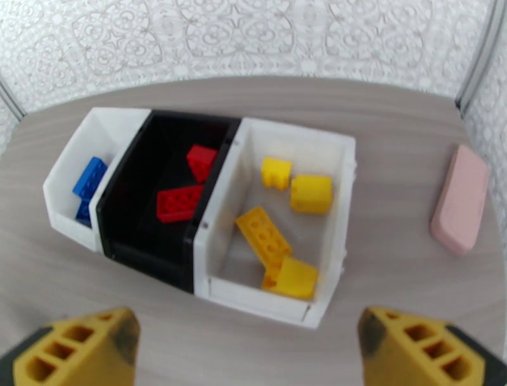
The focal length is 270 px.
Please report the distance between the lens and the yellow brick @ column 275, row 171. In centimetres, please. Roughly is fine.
29 cm
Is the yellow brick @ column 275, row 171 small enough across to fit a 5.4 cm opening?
Yes
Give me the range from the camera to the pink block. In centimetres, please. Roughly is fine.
24 cm
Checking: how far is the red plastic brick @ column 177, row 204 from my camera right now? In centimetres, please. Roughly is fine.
30 cm
